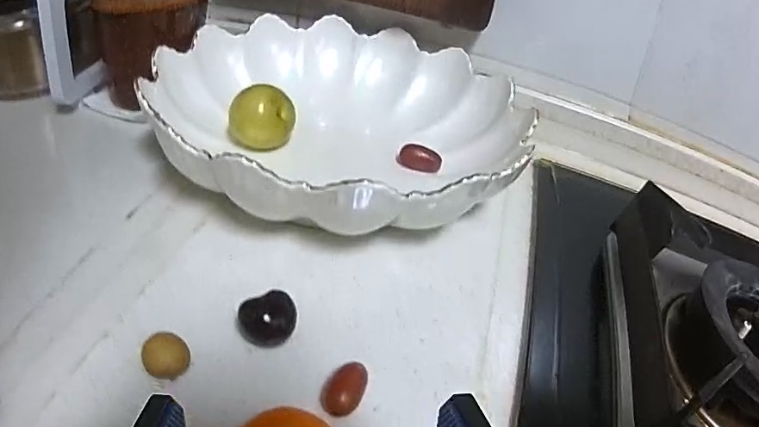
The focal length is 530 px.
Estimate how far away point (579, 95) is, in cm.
43.7
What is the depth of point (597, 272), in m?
0.325
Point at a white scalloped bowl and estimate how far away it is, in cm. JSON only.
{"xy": [368, 94], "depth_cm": 46.0}
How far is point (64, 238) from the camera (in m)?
0.314
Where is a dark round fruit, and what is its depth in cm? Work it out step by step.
Location: (267, 319)
Edge pixels: (241, 330), (296, 309)
Span in the image = √((296 - 241)² + (330 - 309)²) = 59 px
Real span ≈ 2.9 cm
Distance from the camera = focal length · real span / span in the image = 530 · 2.9 / 59 = 26.1 cm
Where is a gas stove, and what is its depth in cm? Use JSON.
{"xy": [640, 366], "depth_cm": 22.3}
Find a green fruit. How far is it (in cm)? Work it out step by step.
Location: (262, 113)
Edge pixels: (228, 115), (294, 119)
Span in the image = √((294 - 228)² + (119 - 115)²) = 66 px
Real span ≈ 4.7 cm
Distance from the camera = focal length · real span / span in the image = 530 · 4.7 / 66 = 37.7 cm
